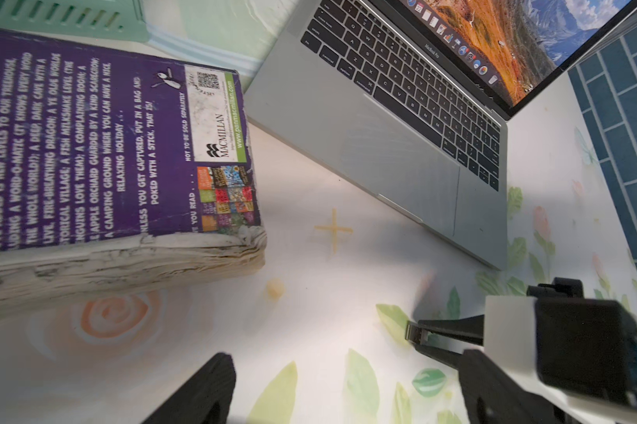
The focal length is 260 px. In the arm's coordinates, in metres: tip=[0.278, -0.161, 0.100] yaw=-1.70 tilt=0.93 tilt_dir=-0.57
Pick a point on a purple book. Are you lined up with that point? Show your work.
Purple book: pixel (103, 138)
Going straight down, the gripper lands at: (277, 333)
Offset right in the picture: about -0.104 m
Offset up in the picture: about 0.091 m
Picture right, in the arm's axes = (cos(yaw), sin(yaw)) = (cos(-1.70), sin(-1.70)) = (-0.129, -0.992)
Picture up, in the arm's axes = (-sin(yaw), cos(yaw)) = (0.992, -0.129)
Move = offset right * picture right + offset up * picture up = -0.104 * (-0.129, -0.992) + 0.091 * (0.992, -0.129) = (0.104, 0.091) m
New position = tip + move = (0.278, -0.161) + (0.104, 0.091) = (0.382, -0.070) m
Distance to move = sqrt(0.104^2 + 0.091^2) = 0.138 m
Lined up (within 0.02 m)? 0.138 >= 0.02, so no
